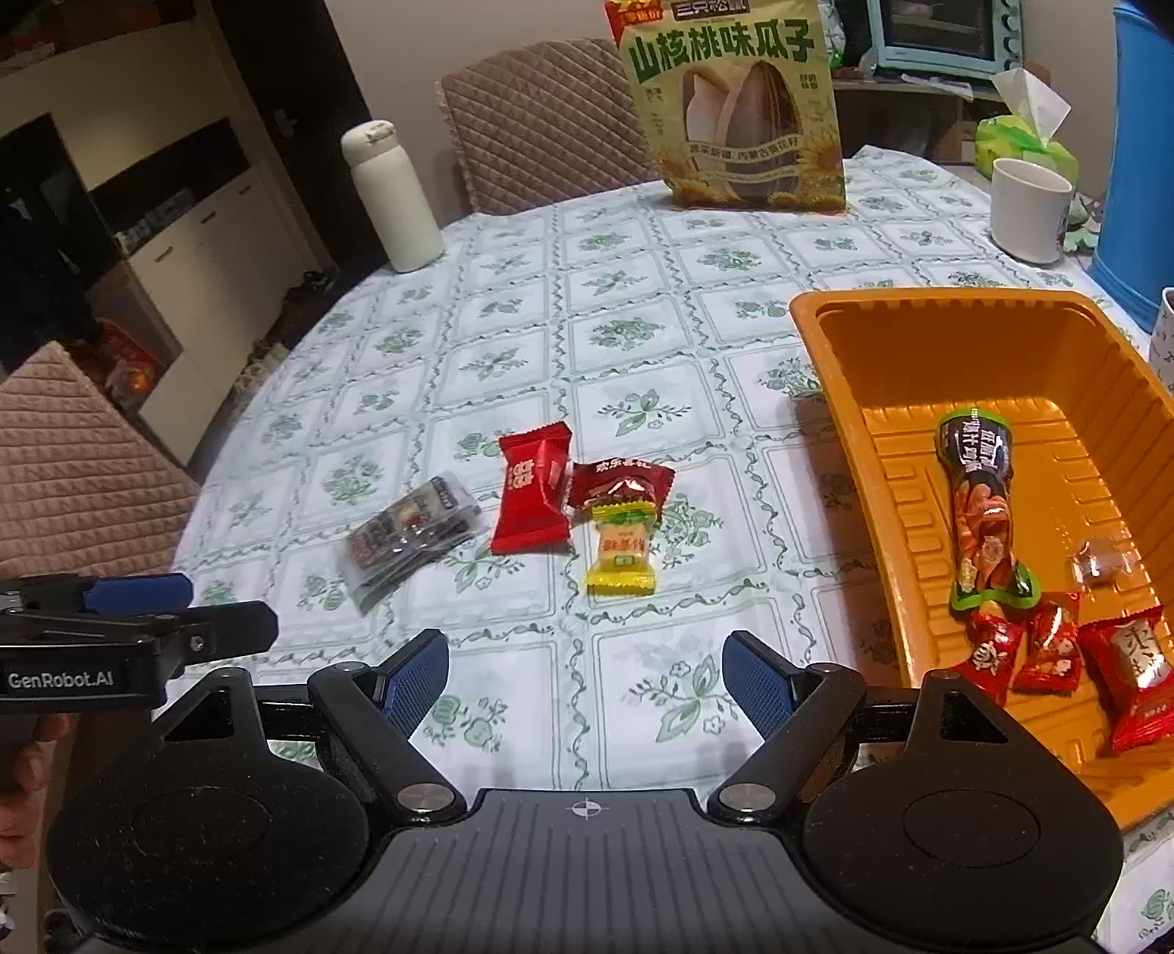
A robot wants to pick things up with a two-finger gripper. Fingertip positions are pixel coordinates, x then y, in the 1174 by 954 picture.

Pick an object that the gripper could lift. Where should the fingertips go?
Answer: [[386, 502], [426, 600]]

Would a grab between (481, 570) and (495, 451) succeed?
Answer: No

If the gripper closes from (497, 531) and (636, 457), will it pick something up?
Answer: No

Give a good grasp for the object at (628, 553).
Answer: [[556, 556], [579, 442]]

